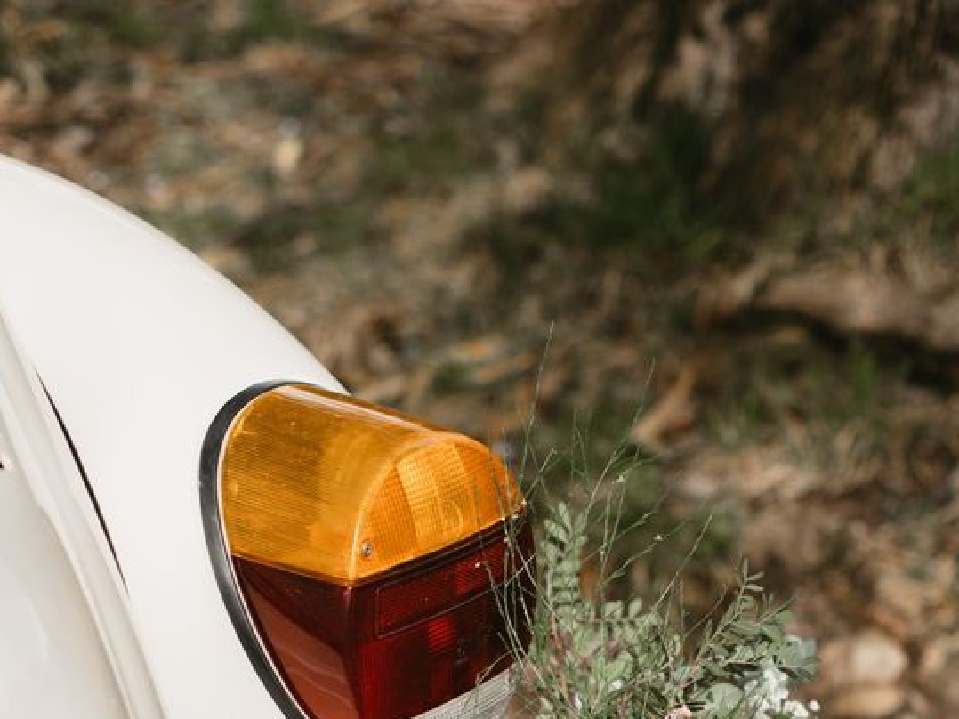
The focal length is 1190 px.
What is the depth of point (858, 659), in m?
2.59
